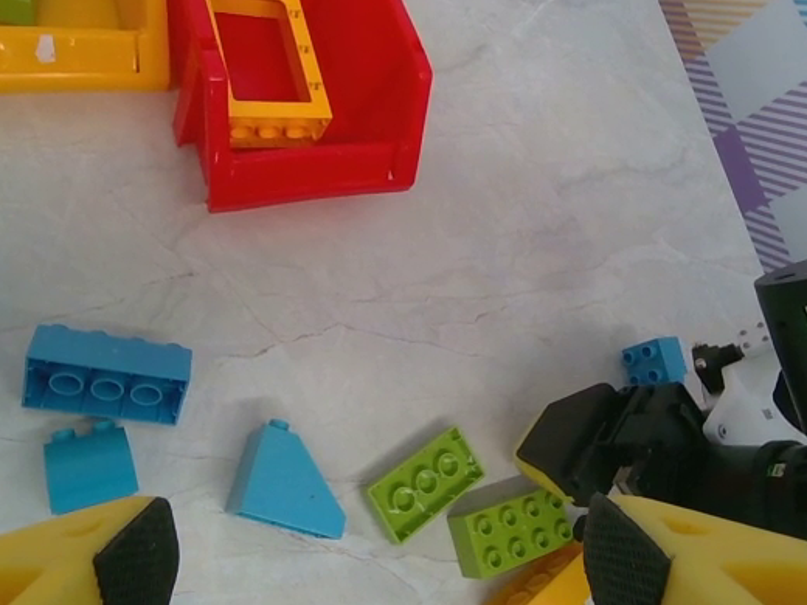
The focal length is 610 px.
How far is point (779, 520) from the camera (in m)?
0.220
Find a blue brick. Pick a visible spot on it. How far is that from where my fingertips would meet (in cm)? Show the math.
Where the fingertips would meet: pixel (381, 530), depth ≈ 9.3 cm
Blue brick: pixel (93, 374), depth ≈ 25.5 cm
Forward = object depth - fingertip depth = 25.5 - 9.3 = 16.2 cm
Right of the fingertips ≈ -11.9 cm
Down from the fingertips ≈ -0.4 cm
Total distance = √(forward² + right² + down²) = √(16.2² + (-11.9)² + (-0.4)²) = 20.1 cm
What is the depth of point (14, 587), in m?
0.068
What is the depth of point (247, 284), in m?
0.322
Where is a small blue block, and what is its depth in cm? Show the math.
Location: (280, 487)
Edges: (282, 527), (306, 448)
Size in the image = √((306 - 282)² + (527 - 448)²) = 83 px
True size ≈ 3.5 cm
Distance from the camera = focal length × true size / size in the image = 610 × 3.5 / 83 = 25.7 cm
